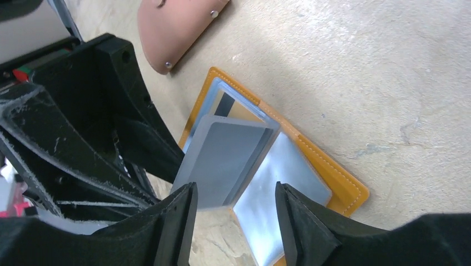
Would a small leftward shift of the gripper, as seen by the wrist camera, take it toward or away from the pink wallet at (173, 27)? Return JSON.
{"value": "toward"}
Would moving the gripper right in the camera's view bring it closer to the pink wallet at (173, 27)? Return JSON.
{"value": "no"}
Because of the holder at (334, 173), which side of the frame is the risky lane, right or left? Return JSON.
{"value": "right"}
